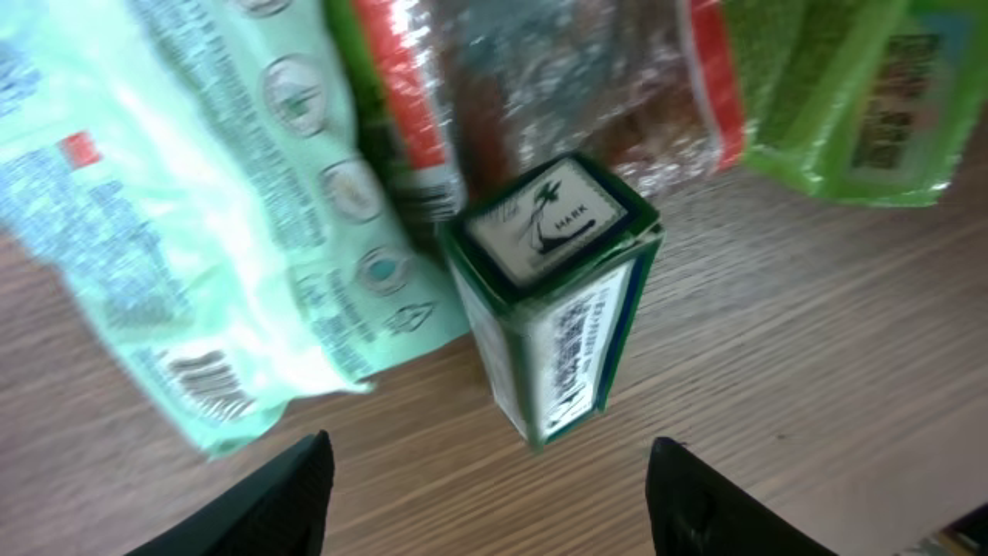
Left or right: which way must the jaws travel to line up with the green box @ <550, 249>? Right.
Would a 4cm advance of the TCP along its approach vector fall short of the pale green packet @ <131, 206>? Nope.
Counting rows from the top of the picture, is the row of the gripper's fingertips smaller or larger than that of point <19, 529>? Smaller.
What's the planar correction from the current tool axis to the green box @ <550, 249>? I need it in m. 0.011m to the right, then 0.039m up.
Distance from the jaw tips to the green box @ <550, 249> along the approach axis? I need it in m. Around 0.011m.
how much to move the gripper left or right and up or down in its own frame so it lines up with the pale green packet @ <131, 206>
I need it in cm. 6.6cm to the left, then 4.5cm up.
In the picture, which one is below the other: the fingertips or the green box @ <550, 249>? The fingertips.
